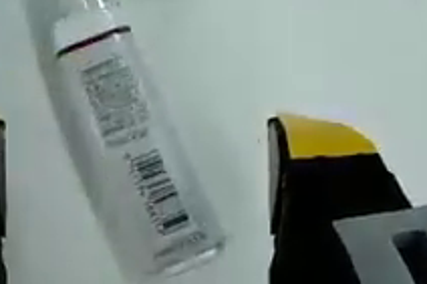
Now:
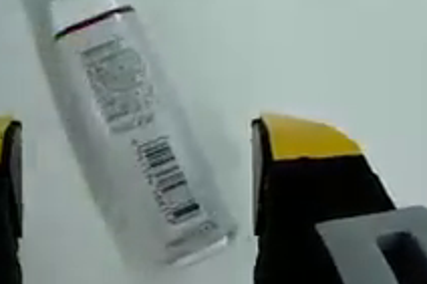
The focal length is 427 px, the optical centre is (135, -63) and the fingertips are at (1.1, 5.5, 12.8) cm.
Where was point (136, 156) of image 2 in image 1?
[129, 169]
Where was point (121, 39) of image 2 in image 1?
[120, 58]
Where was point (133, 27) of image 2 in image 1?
[131, 47]
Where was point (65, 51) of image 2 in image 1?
[66, 69]
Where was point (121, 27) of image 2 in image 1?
[120, 46]
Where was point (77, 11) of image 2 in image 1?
[80, 30]
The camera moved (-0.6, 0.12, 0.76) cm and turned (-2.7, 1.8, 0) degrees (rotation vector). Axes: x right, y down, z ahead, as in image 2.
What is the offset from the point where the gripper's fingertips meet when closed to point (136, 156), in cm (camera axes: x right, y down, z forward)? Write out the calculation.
In image 1: (129, 169)
Lens distortion: large, but it has little effect on this depth
With the camera's turn undone = (129, 169) rotated by (2.7, -1.8, 0) degrees = (116, 144)
Shift in x = 116 - 136 = -20 px
Pixels from centre = 116 - 135 = -19 px
Depth = (focal length * move right - pixels from centre * move ahead) / shift = (427 * (-0.6) - (-19) * 0.76) / (-20) = (-256.2 - (-14.44)) / (-20) = -241.76 / (-20) = 12.1 cm
Right of the camera: about 0.0 cm
Down from the camera: about 6.9 cm
From the fingertips = (right, down, depth) - fingertips = (0.0, 6.9, 12.1) - (1.1, 5.5, 12.8) = (-1.1, 1.4, -0.7) cm
If I closed now, would that point be between the fingertips? maybe
